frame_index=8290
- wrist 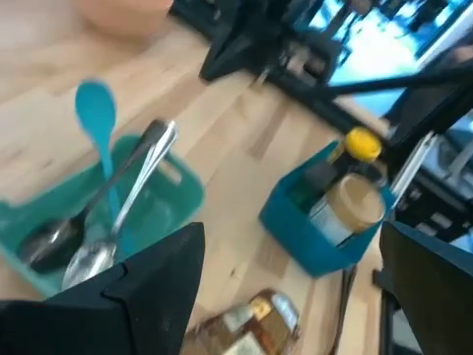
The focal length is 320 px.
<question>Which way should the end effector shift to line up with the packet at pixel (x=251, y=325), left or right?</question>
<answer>Left.</answer>
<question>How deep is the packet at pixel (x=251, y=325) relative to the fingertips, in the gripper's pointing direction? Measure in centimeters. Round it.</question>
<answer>~13 centimetres.</answer>
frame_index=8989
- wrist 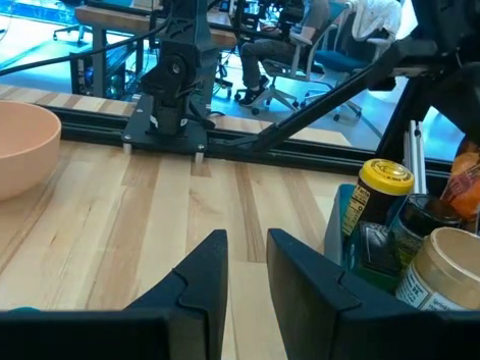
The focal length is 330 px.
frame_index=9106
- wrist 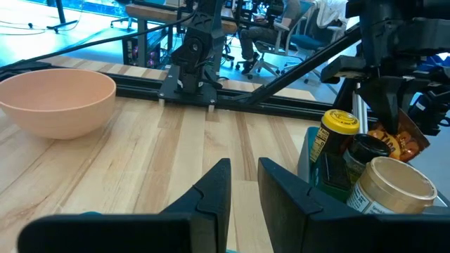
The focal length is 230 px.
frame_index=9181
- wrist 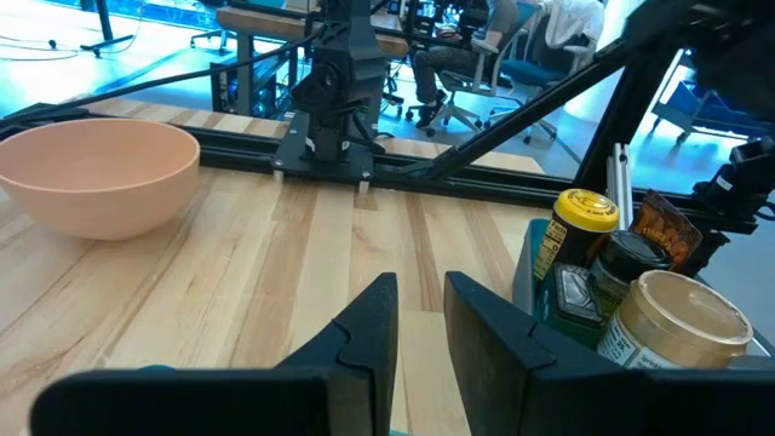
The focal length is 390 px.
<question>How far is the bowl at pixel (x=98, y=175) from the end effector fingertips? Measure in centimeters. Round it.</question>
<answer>~41 centimetres.</answer>
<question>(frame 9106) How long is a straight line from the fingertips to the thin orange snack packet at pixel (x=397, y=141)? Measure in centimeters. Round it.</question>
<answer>~29 centimetres.</answer>
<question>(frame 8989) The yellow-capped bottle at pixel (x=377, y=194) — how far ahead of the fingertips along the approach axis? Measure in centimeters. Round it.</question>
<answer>~20 centimetres.</answer>
